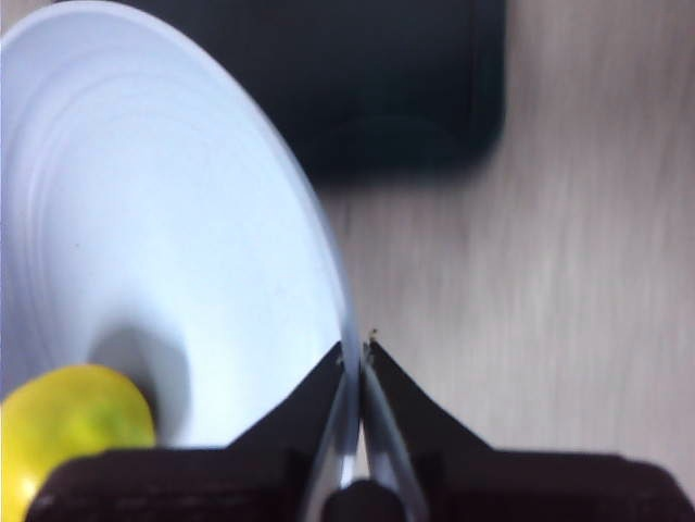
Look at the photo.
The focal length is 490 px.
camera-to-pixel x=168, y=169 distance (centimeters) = 16.5
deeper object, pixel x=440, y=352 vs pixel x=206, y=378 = pixel x=440, y=352
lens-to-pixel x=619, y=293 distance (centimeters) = 19.8
